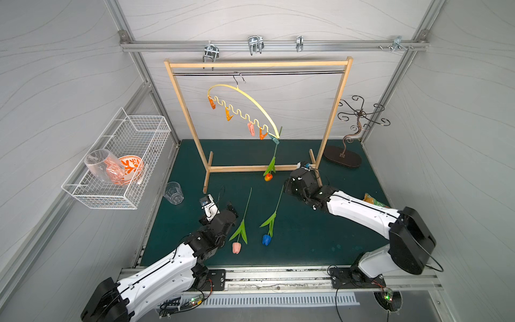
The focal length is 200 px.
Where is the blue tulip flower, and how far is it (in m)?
(267, 238), 0.825 m
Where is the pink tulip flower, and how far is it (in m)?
(236, 246), 0.809 m
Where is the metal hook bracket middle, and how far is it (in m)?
(256, 43), 0.785 m
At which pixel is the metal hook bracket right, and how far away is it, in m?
(397, 43), 0.786 m
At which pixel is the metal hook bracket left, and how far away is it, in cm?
(212, 51), 80.4 cm
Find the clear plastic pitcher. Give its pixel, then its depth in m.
(99, 163), 0.492 m
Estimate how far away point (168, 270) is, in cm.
50.4
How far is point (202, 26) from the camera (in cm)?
79.1
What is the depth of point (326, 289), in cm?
74.0
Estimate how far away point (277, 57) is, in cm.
88.6
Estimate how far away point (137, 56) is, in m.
0.855
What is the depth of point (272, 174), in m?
0.962
